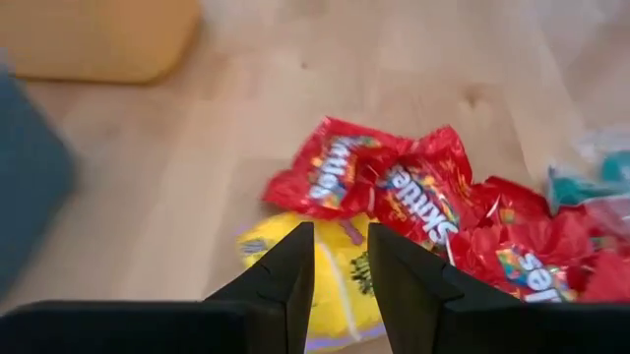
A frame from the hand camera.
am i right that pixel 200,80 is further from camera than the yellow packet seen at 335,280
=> yes
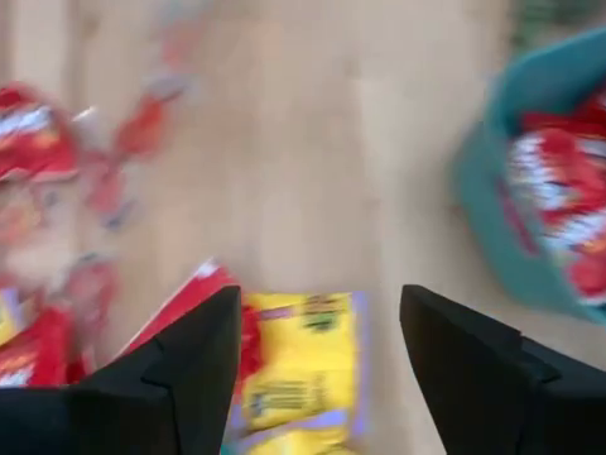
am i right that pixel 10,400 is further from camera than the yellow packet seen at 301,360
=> no
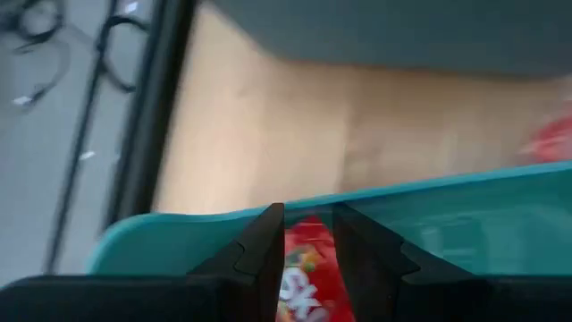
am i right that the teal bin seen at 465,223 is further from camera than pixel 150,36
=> no
